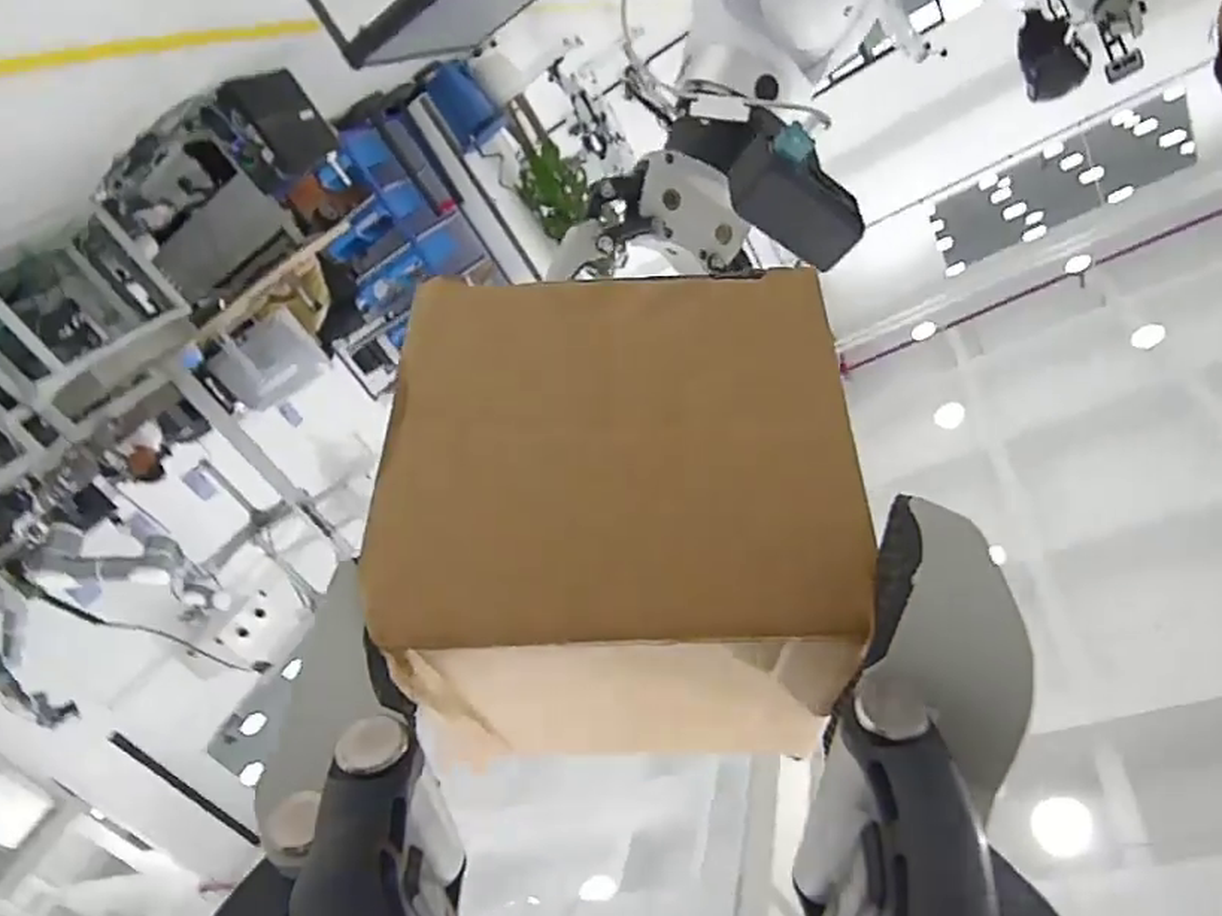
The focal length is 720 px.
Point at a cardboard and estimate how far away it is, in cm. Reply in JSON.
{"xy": [619, 543], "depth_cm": 10.3}
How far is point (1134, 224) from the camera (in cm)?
577.8
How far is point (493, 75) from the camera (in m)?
4.711
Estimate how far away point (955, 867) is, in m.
0.071
